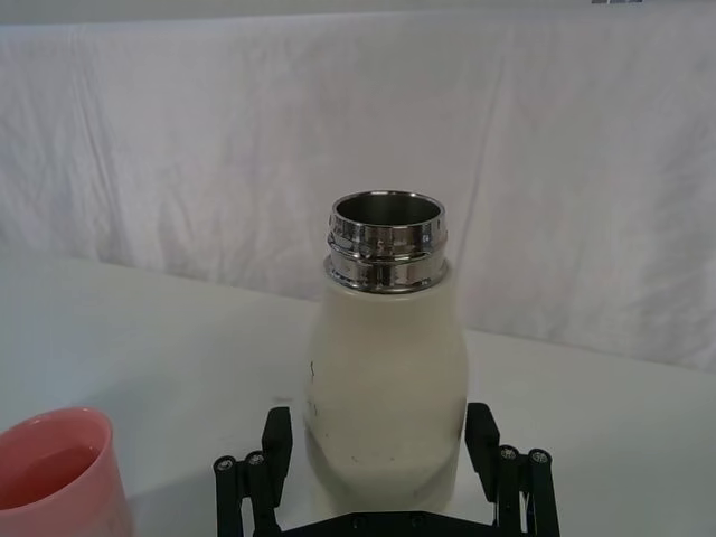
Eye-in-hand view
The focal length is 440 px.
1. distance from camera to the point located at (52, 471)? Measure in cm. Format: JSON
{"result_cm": 25.9}
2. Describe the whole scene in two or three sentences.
A cream-coloured bottle with a shiny metal neck stands open on a white surface, between the two black fingers of a gripper. A pink cup is partly visible at the lower left. A pale, wrinkled cloth hangs across the background.
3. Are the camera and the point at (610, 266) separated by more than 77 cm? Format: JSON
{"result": false}
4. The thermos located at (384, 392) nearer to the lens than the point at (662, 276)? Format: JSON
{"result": true}
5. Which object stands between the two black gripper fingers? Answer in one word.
Bottle
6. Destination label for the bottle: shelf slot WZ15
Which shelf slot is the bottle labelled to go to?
The bottle is labelled to go to shelf slot WZ15.
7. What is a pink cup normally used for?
It is normally used for holding drinks.
